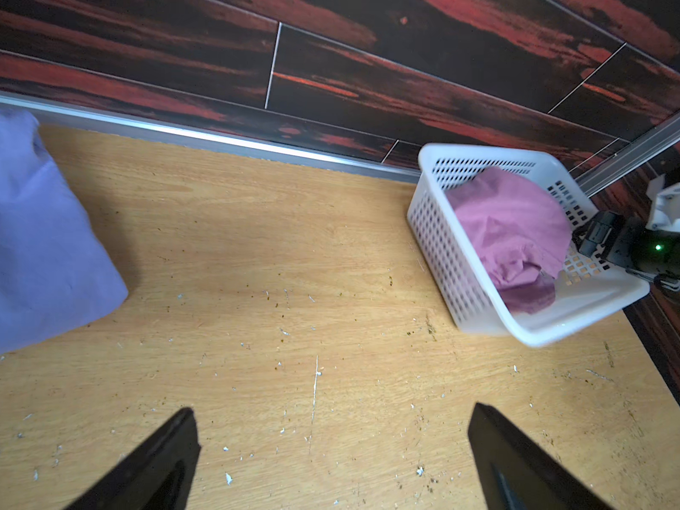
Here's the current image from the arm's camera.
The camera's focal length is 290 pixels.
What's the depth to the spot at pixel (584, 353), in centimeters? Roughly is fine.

50 centimeters

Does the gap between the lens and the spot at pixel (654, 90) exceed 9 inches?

yes

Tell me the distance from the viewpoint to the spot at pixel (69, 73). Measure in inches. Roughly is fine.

12 inches

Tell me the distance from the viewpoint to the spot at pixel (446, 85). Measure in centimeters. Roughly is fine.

41 centimeters

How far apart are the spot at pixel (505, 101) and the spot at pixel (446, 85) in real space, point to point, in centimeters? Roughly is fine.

11 centimeters

